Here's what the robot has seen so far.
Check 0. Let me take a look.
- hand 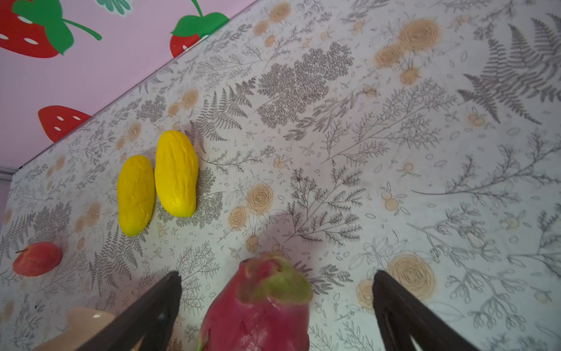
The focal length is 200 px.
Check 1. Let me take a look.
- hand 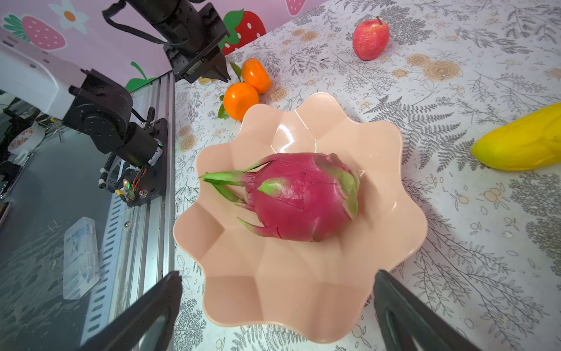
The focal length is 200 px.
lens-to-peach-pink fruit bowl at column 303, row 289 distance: 18.4 cm
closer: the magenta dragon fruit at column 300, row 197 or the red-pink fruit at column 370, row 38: the magenta dragon fruit
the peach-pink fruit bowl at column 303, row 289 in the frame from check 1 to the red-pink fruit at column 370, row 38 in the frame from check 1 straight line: 35.9 cm
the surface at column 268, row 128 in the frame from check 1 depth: 28.5 cm
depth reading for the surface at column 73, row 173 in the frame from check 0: 45.4 cm
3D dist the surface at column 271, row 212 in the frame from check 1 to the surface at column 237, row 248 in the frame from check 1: 7.6 cm
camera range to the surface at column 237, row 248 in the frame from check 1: 22.9 cm
